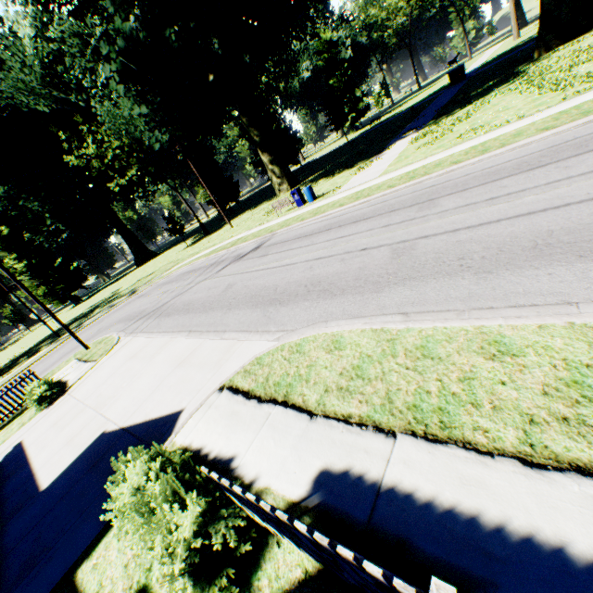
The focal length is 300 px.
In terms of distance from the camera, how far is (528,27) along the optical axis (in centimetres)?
6469

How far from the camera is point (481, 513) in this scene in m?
2.66

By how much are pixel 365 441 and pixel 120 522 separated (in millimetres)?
3830

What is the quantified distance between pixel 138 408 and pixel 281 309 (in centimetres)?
465

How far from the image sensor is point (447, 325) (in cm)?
472

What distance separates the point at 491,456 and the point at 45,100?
106ft

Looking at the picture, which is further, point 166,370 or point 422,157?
point 422,157

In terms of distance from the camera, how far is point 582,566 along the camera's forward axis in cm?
215

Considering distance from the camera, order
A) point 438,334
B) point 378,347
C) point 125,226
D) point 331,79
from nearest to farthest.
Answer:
point 438,334 → point 378,347 → point 125,226 → point 331,79

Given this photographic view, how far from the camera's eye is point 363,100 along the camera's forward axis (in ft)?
192

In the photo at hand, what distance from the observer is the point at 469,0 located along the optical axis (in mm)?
65875

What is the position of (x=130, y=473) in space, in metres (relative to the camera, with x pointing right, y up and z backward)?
(-2.49, -2.64, -4.44)

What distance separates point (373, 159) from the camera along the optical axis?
22.3m

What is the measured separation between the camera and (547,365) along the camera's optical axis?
11.3 feet

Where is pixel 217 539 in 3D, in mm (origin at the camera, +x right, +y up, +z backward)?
(-877, -2692, -3281)

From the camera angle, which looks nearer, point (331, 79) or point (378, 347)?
point (378, 347)

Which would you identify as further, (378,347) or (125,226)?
(125,226)

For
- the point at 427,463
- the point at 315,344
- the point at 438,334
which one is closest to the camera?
the point at 427,463

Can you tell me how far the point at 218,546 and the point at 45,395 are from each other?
43.9ft

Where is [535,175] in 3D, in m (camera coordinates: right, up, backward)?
(6.10, 3.09, -7.58)

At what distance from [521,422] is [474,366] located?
0.89 metres

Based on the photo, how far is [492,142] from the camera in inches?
442

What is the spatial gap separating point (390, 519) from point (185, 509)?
2613 millimetres
